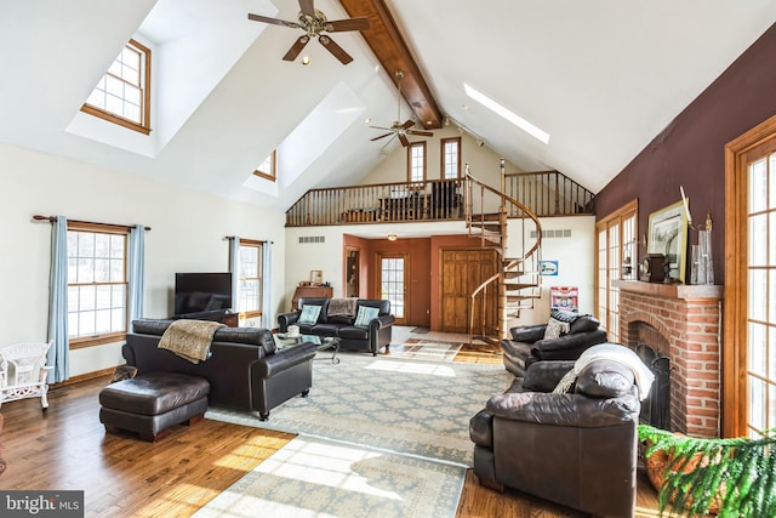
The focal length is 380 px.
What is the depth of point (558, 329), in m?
4.803
